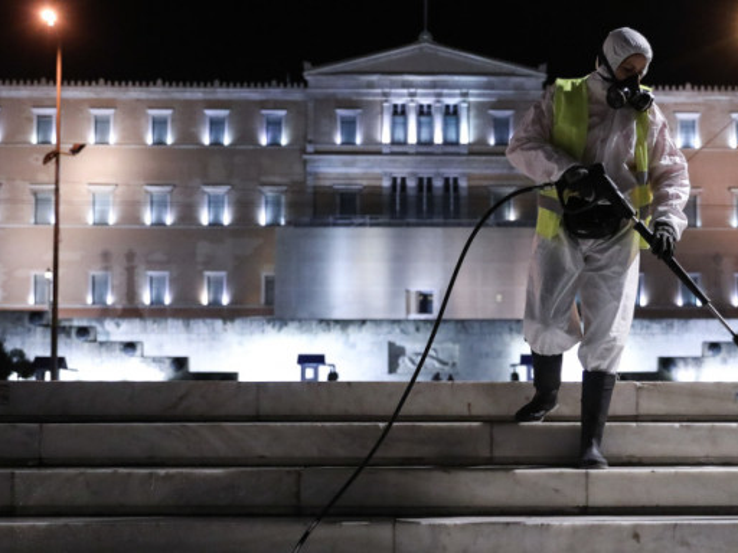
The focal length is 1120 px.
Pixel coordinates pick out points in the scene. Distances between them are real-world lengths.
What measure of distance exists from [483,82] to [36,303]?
1731 cm

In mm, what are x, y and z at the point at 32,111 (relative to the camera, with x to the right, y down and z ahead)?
(-11988, -5888, 40591)

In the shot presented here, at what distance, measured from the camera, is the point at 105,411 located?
5.97 m

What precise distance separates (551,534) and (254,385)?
75.5 inches

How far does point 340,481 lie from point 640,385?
173cm

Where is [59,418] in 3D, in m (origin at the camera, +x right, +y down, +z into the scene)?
(-1.62, 0.75, 5.98)

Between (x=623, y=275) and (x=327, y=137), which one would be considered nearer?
(x=623, y=275)

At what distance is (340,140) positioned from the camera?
1564 inches

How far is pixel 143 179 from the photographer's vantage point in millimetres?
40329

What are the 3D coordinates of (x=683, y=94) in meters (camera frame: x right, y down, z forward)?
(11.35, -6.58, 39.86)

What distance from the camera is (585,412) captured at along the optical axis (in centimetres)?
527

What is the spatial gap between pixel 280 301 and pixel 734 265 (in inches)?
627

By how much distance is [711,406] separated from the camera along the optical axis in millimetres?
5838

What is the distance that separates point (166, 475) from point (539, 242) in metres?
2.07

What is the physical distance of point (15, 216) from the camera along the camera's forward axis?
40114 millimetres

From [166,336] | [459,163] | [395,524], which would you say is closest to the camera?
[395,524]

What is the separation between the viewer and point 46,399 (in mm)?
6023

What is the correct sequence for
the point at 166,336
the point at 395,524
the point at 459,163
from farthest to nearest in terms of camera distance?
the point at 459,163 → the point at 166,336 → the point at 395,524

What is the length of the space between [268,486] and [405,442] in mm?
715

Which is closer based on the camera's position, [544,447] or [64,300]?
[544,447]

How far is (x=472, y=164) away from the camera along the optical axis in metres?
39.0

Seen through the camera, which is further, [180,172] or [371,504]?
[180,172]

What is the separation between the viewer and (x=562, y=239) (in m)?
5.27
